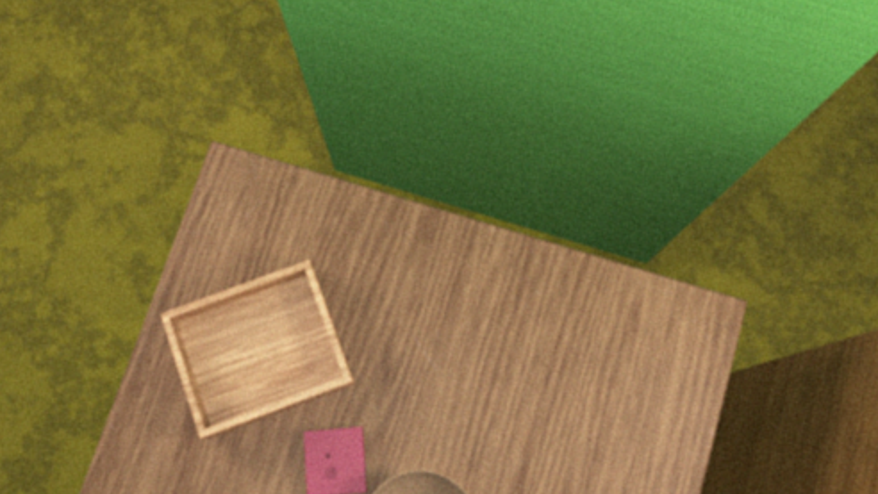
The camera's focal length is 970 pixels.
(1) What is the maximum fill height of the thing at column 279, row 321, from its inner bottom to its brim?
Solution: 3.3cm
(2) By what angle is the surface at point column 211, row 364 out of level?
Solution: 0°
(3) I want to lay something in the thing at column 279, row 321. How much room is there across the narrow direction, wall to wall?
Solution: 12.1cm
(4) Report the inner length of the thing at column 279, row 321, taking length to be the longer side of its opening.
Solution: 14.9cm
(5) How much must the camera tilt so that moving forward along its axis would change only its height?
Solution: 12°
